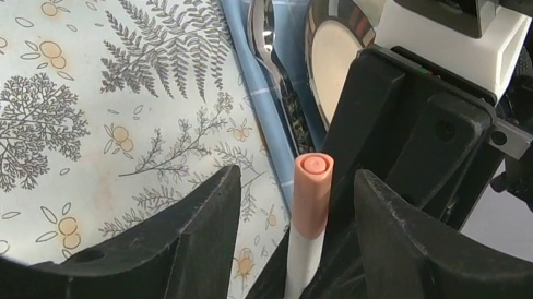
### how wide the orange cap is (m)? Just the number.
0.011

### How far away from the viewer does the orange cap sit (m)? Just the number.
0.131

